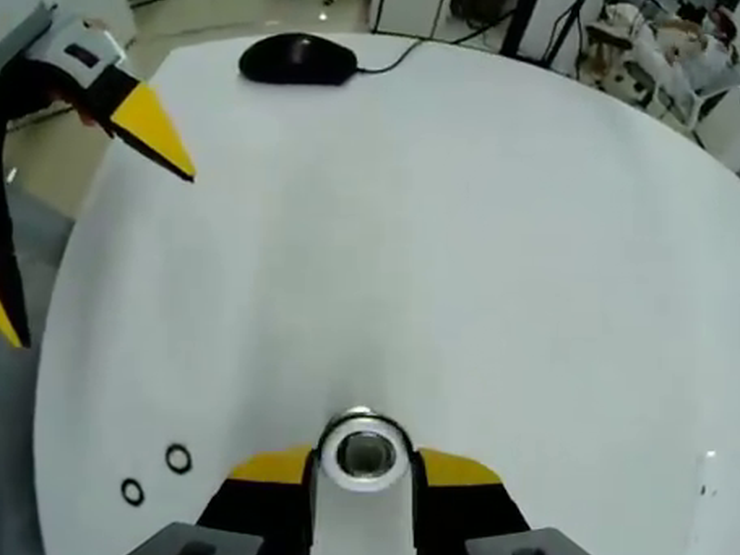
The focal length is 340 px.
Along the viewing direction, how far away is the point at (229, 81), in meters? 0.273 m from the camera.
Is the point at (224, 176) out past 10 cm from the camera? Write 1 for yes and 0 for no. 1
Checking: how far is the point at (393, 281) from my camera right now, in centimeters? The point at (393, 281) sits about 20.8 cm away.
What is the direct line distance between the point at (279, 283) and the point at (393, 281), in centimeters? It comes to 6.8 cm.
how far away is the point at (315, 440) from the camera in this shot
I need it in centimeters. 16.9 cm from the camera.
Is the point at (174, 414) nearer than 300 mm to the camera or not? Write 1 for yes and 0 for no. 1
